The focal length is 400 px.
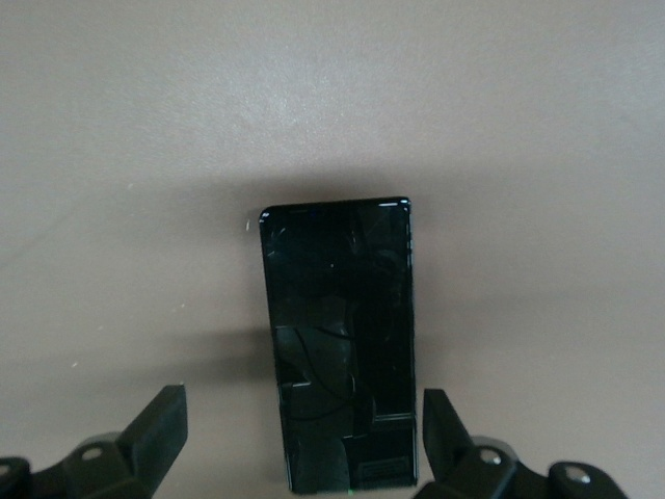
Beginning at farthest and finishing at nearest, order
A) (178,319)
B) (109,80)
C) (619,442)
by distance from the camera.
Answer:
1. (619,442)
2. (178,319)
3. (109,80)

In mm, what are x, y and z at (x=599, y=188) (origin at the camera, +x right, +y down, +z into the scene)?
(130, -31, 197)

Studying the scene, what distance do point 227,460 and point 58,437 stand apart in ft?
0.289

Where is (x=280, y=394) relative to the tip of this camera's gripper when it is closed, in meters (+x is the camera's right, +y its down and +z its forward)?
(-0.016, 0.011, 0.035)

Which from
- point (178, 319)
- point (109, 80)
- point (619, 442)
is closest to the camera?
point (109, 80)

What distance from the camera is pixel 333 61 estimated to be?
6.99 inches

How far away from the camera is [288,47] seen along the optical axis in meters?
0.175

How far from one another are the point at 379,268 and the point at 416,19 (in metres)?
0.112

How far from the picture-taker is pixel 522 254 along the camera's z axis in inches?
7.96

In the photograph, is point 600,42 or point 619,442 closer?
point 600,42

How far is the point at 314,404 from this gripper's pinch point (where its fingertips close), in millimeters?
40

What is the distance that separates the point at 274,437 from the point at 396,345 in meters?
0.086

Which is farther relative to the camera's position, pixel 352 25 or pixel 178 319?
pixel 178 319

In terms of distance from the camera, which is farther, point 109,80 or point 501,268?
point 501,268

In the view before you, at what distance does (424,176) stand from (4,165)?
0.191 metres

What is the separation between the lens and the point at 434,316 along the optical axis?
207 mm

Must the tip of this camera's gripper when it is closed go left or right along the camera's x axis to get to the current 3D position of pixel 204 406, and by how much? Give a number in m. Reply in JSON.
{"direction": "left", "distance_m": 0.058}

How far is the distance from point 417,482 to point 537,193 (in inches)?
6.46

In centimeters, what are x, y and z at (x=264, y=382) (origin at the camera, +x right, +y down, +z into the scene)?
(-3.7, 6.8, 21.0)

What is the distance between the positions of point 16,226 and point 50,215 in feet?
0.055

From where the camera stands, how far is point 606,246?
204 millimetres

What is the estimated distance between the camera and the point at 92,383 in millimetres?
204

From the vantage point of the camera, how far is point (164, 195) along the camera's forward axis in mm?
186

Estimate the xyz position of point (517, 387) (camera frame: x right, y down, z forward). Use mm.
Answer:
(100, 74, 218)

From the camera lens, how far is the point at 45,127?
17.6 centimetres

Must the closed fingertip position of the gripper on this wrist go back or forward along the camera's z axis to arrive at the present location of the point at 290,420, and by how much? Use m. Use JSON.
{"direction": "forward", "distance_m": 0.038}

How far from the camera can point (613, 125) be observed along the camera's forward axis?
7.50 inches
